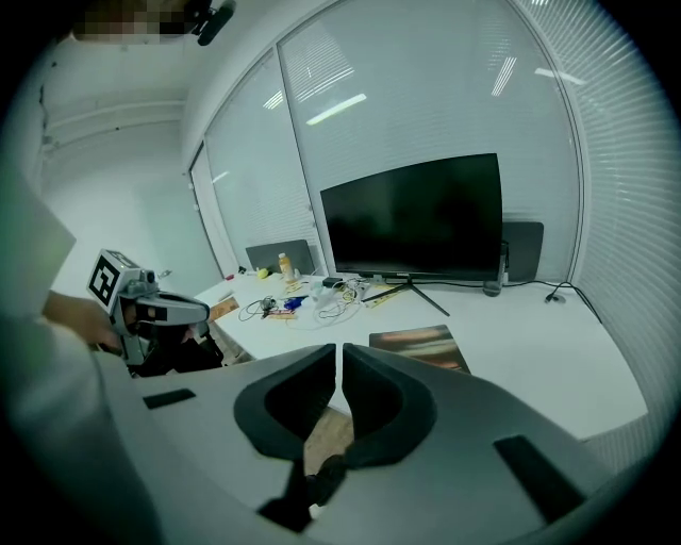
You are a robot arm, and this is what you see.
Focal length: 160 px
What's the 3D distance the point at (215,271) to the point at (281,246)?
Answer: Roughly 73.4 inches.
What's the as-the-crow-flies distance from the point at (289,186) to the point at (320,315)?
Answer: 29.0 inches
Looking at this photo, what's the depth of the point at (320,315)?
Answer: I'd estimate 24.4 inches.
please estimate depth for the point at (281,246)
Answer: Estimated at 41.3 inches.
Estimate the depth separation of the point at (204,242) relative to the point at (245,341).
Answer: Close to 55.4 inches.
